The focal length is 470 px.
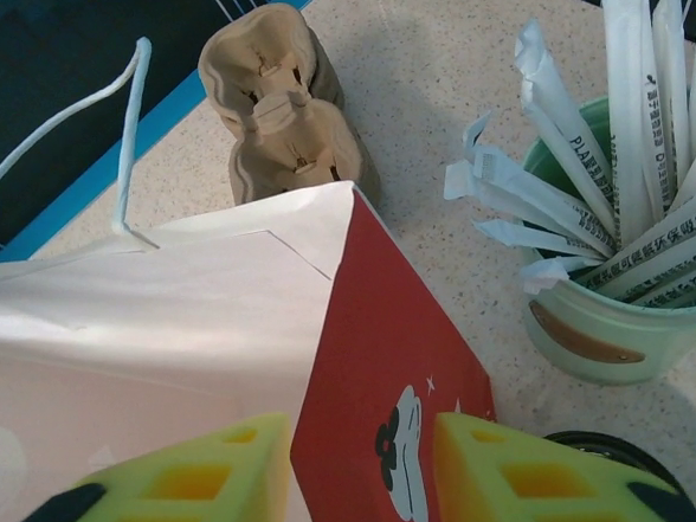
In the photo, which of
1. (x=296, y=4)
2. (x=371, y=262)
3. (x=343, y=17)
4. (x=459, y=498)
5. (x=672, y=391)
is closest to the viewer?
(x=459, y=498)

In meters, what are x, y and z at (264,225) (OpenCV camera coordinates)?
(-0.021, -0.009, 0.120)

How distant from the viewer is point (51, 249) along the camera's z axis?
1.853 feet

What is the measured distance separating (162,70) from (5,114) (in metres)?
0.184

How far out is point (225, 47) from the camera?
0.414m

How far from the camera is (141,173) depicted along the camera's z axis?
559 mm

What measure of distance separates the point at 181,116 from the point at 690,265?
564 mm

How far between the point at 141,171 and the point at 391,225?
1.103 ft

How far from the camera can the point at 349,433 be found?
0.095 m

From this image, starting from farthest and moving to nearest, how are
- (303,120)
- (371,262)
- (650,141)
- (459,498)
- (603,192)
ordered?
(303,120), (603,192), (650,141), (371,262), (459,498)

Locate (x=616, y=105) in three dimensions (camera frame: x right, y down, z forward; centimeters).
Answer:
(11.4, -6.6, 19.4)

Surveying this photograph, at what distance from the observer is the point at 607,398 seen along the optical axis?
0.294m

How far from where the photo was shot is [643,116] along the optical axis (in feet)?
0.633

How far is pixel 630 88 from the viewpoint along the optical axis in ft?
0.614

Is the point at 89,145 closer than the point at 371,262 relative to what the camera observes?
No

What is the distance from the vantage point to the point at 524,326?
0.330 metres

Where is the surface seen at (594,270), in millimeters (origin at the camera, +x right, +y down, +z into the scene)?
(134, 5, 247)

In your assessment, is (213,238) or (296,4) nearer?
(213,238)

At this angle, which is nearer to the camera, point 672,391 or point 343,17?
point 672,391

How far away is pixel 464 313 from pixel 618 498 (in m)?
0.297

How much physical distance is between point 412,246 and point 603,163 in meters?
0.182

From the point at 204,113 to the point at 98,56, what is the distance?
135 millimetres

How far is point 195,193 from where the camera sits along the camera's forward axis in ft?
1.671
